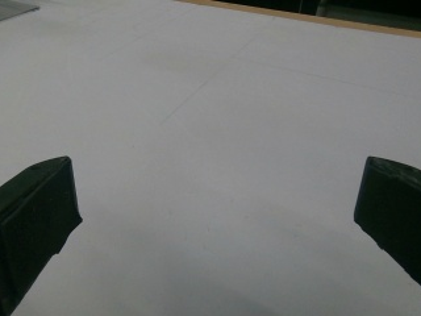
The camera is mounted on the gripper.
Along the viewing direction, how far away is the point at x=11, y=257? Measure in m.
0.058 m
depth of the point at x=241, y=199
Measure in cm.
16.4 cm
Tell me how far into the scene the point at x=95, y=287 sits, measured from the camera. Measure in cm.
12.2 cm
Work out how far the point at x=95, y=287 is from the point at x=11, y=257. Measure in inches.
2.9 in
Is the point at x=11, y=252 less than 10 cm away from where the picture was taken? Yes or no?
yes
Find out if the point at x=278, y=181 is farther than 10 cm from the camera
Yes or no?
yes
